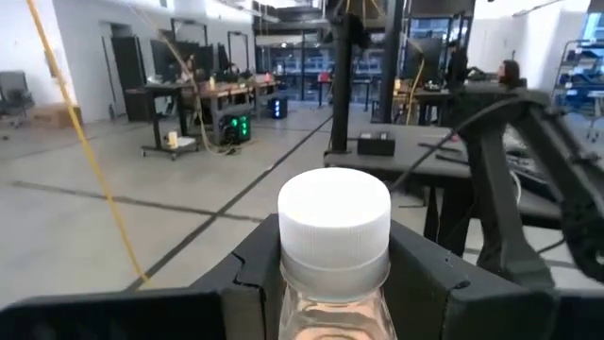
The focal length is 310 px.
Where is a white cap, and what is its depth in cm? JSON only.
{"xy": [334, 198], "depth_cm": 8.5}
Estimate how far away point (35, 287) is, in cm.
176.9
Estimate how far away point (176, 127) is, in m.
4.47
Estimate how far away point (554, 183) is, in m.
0.33
